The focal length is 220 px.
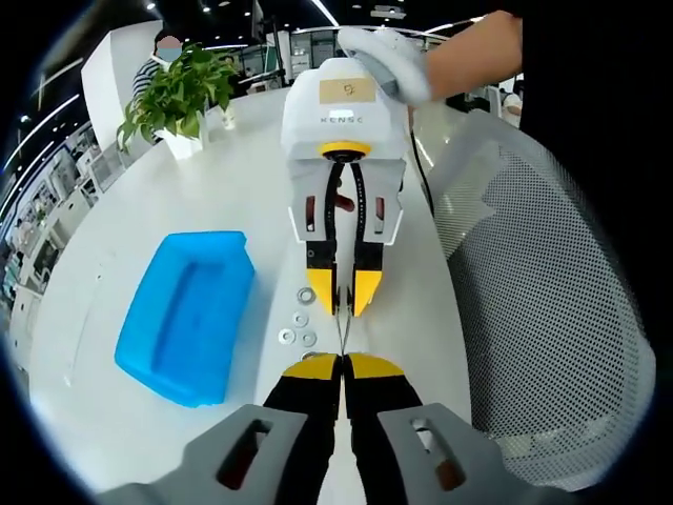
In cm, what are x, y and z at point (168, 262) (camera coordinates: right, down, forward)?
(-20.7, 1.1, 20.9)

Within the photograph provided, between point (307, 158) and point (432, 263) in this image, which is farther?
point (432, 263)

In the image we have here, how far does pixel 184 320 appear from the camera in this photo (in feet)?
0.639

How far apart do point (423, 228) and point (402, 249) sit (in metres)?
0.049

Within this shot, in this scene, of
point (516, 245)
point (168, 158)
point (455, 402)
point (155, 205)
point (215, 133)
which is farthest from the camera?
point (215, 133)

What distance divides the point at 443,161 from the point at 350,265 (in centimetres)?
23.3

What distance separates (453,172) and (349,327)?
0.270 m

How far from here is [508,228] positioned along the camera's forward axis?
0.191m

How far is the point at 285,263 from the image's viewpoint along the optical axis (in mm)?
245

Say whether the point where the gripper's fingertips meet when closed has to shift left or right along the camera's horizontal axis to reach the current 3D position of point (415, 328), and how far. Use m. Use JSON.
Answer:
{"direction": "right", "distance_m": 0.066}

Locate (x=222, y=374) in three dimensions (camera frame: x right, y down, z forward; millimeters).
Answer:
(-102, 104, 151)

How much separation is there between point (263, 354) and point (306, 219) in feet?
0.412

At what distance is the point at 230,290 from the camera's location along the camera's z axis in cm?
18.2

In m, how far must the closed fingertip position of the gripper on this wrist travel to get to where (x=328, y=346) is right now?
0.073

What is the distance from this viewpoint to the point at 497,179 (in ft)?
0.690

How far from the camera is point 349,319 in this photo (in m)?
0.200

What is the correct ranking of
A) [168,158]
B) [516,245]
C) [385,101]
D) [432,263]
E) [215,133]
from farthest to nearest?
[215,133] → [168,158] → [432,263] → [516,245] → [385,101]

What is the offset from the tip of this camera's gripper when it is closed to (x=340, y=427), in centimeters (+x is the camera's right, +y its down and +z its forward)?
(-0.4, 7.9, 2.0)

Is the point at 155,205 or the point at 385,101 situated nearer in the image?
the point at 385,101

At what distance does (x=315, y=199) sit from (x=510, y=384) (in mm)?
232

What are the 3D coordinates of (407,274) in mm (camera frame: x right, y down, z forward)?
(71, 22, 229)

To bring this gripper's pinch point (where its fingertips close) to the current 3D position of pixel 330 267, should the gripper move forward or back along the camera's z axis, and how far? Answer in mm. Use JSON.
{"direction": "forward", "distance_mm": 57}

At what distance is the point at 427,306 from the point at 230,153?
1.803 ft

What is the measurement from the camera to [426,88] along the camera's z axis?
81 mm

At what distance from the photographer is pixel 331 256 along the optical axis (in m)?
0.170

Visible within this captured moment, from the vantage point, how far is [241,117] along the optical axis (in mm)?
756

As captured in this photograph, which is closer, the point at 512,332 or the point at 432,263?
the point at 512,332
